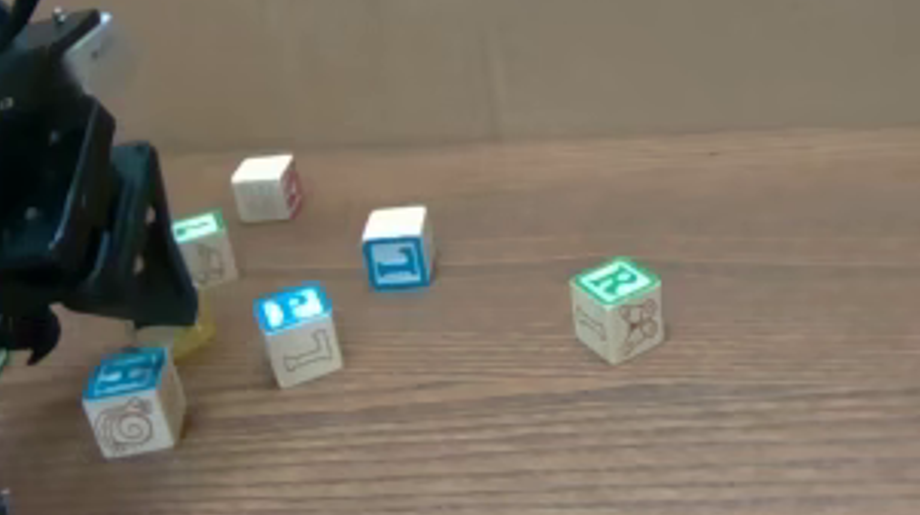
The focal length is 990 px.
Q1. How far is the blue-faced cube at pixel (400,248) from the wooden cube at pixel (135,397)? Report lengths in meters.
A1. about 0.144 metres

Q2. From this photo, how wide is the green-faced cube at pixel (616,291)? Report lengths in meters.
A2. about 0.038 metres

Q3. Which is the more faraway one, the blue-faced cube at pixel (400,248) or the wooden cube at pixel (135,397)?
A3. the blue-faced cube

